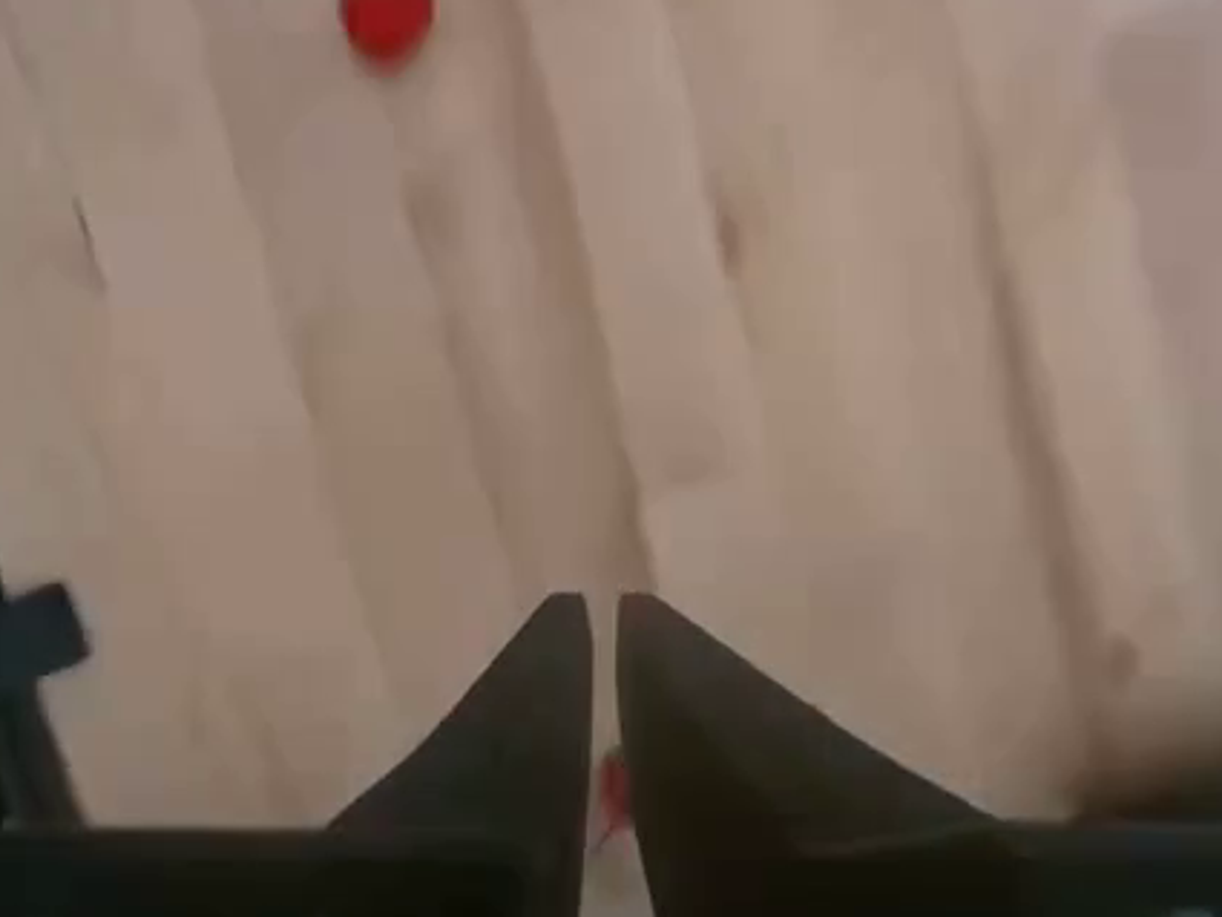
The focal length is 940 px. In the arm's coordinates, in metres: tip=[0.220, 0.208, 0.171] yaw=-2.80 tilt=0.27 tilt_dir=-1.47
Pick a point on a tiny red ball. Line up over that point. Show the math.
Tiny red ball: pixel (383, 12)
Spot straight below the gripper: (519, 468)
Gap right in the picture: about -0.039 m
Gap up in the picture: about 0.131 m
Picture right, in the arm's axes = (cos(yaw), sin(yaw)) = (cos(-2.80), sin(-2.80)) = (-0.942, -0.335)
Picture up, in the arm's axes = (-sin(yaw), cos(yaw)) = (0.335, -0.942)
Move = gap right * picture right + gap up * picture up = -0.039 * (-0.942, -0.335) + 0.131 * (0.335, -0.942) = (0.081, -0.110) m
Target = tip + move = (0.220, 0.208) + (0.081, -0.110) = (0.301, 0.098) m
Length of the move = sqrt(0.081^2 + (-0.110)^2) = 0.137 m
Lined up already (within 0.02 m)? 0.137 >= 0.02, so no
